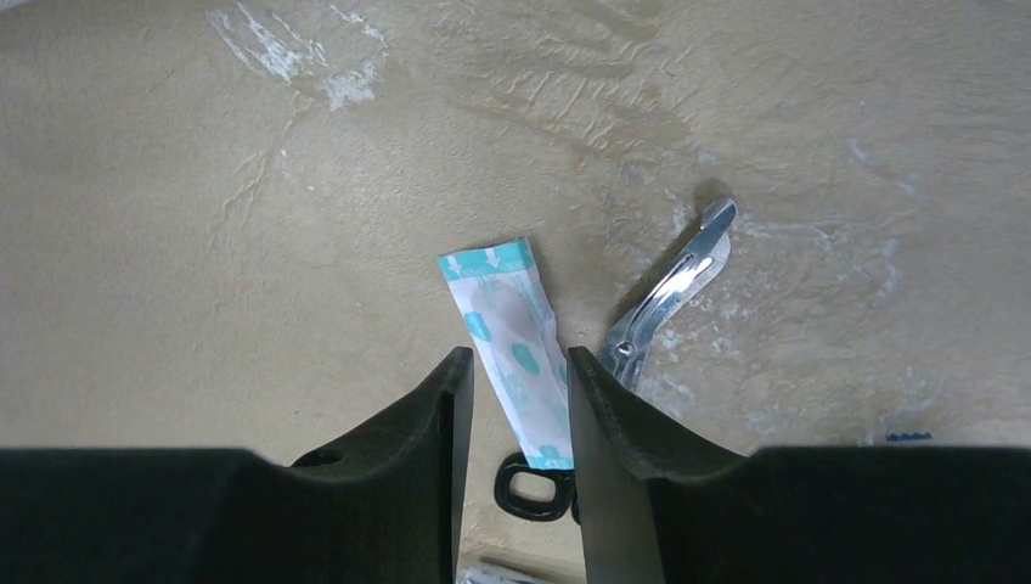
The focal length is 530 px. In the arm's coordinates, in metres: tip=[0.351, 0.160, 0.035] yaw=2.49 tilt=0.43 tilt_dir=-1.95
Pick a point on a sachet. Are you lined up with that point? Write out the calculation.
Sachet: pixel (501, 304)
Where the gripper would land: (526, 326)
Offset right in the image ≈ -0.008 m
Offset up in the image ≈ 0.005 m
Image right, in the arm's axes = (cos(yaw), sin(yaw)) = (cos(2.49), sin(2.49)) = (-0.795, 0.606)
Image up, in the arm's axes = (-sin(yaw), cos(yaw)) = (-0.606, -0.795)
Move = offset right × image right + offset up × image up = -0.008 × (-0.795, 0.606) + 0.005 × (-0.606, -0.795) = (0.003, -0.009) m
New position = tip + move = (0.351, 0.160) + (0.003, -0.009) = (0.354, 0.151) m
Length of the move = √(0.003² + (-0.009)²) = 0.009 m
Lined up (within 0.02 m)? 0.009 < 0.02, so yes
